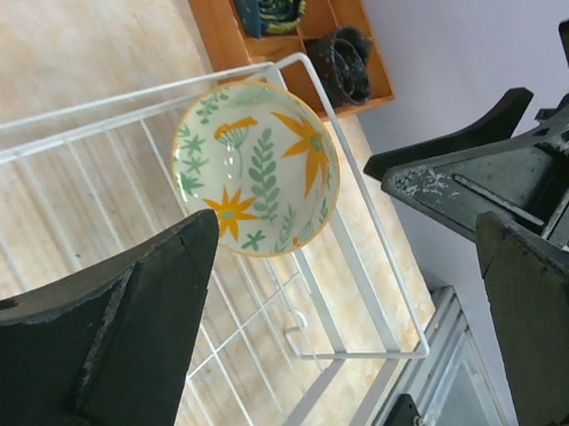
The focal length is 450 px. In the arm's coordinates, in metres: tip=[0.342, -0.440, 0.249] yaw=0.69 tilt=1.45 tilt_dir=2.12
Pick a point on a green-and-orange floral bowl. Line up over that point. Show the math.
Green-and-orange floral bowl: at (255, 159)
Going straight down, the gripper lands at: (64, 310)
Offset right in the image ≈ 0.072 m
Offset up in the image ≈ 0.114 m
Image right, in the arm's axes = (cos(yaw), sin(yaw)) = (cos(0.69), sin(0.69)) = (0.771, 0.637)
Image up, in the arm's axes = (-sin(yaw), cos(yaw)) = (-0.637, 0.771)
Move = offset right × image right + offset up × image up = 0.072 × (0.771, 0.637) + 0.114 × (-0.637, 0.771) = (-0.017, 0.134) m
New position = tip + move = (0.342, -0.440) + (-0.017, 0.134) = (0.325, -0.306) m
Distance to move = √((-0.017)² + 0.134²) = 0.135 m
Lined up before the move (within 0.02 m)? 0.135 ≥ 0.02, so no
